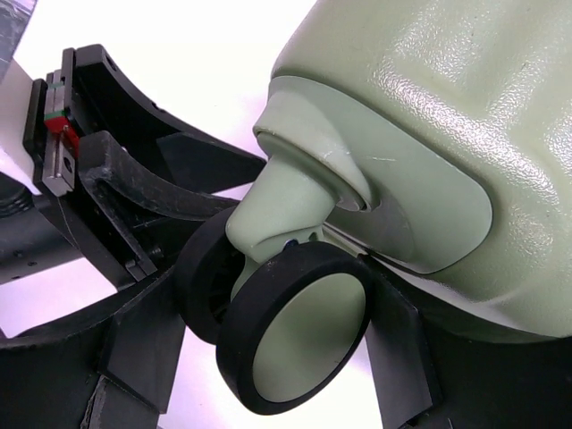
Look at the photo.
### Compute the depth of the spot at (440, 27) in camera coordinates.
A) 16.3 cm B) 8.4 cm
B

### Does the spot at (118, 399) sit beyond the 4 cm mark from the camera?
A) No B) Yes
B

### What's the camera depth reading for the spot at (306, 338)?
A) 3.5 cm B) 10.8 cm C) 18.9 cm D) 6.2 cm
B

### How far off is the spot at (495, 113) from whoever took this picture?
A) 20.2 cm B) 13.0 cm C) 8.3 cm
C

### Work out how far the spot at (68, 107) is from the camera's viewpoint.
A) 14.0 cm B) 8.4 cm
A

